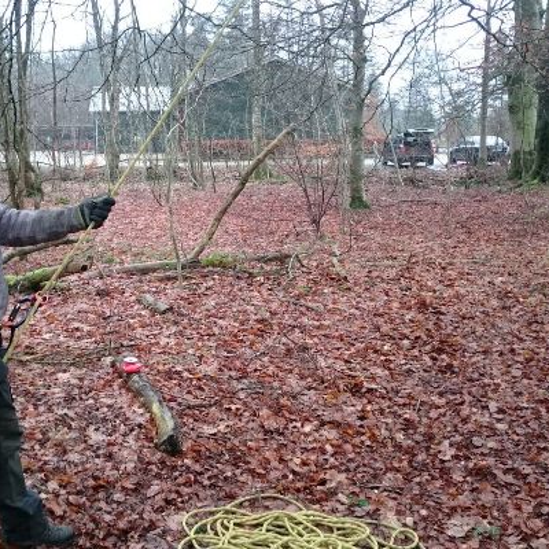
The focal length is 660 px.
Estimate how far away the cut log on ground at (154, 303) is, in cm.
700.0
